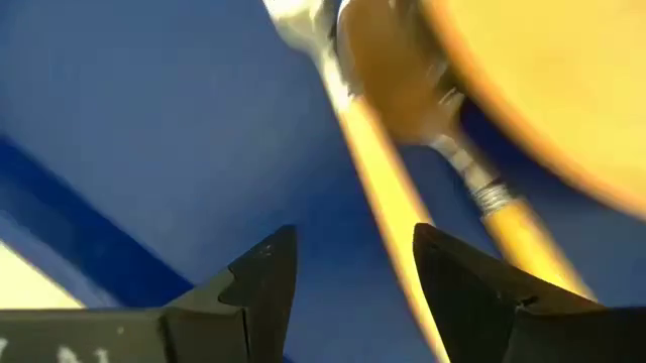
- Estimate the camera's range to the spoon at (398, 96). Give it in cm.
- around 12.9 centimeters
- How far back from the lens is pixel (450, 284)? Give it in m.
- around 0.080 meters
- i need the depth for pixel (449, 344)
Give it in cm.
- around 8.2 centimeters
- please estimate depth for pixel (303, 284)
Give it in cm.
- around 14.2 centimeters
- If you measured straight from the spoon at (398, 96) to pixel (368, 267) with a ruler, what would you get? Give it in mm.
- around 73 millimeters
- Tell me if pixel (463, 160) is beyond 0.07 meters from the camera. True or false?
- true
